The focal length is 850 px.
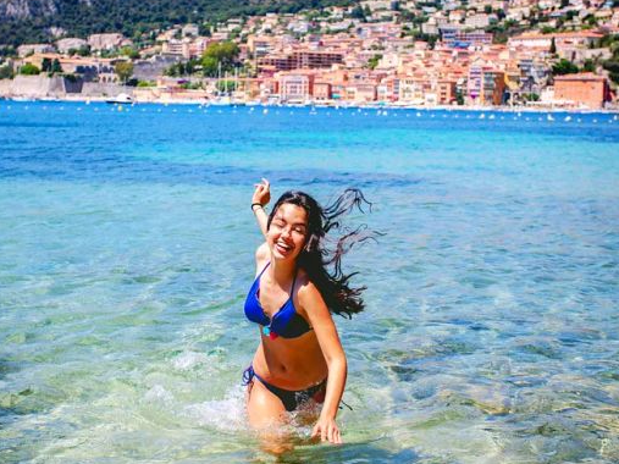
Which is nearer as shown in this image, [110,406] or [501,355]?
[110,406]

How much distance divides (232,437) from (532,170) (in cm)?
2013

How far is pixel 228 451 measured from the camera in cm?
373

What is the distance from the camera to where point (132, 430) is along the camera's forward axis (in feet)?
13.3

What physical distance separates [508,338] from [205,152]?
80.8 feet

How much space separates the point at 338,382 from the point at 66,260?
5.76 meters

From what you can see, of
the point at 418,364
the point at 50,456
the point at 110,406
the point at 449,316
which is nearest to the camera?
the point at 50,456

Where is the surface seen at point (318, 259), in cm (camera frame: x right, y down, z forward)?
(3, 11, 328)

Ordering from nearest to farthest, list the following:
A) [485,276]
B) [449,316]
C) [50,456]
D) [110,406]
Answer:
[50,456] → [110,406] → [449,316] → [485,276]

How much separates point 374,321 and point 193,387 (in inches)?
73.1

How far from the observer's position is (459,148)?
34291mm

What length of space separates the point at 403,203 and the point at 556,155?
56.6ft

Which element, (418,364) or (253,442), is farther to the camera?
(418,364)

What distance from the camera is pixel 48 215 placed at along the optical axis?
11.8 m

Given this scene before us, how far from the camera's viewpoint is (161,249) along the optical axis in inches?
358

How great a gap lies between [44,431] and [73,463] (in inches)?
16.6

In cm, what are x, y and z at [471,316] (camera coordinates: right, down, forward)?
(120, 63, 636)

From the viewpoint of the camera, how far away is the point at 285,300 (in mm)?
3320

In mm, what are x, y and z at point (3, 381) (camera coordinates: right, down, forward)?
(-1671, 816, 4637)

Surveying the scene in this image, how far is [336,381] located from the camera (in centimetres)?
307

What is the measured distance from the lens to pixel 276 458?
3.60 m

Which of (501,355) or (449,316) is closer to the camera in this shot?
(501,355)

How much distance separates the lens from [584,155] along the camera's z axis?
2999 cm
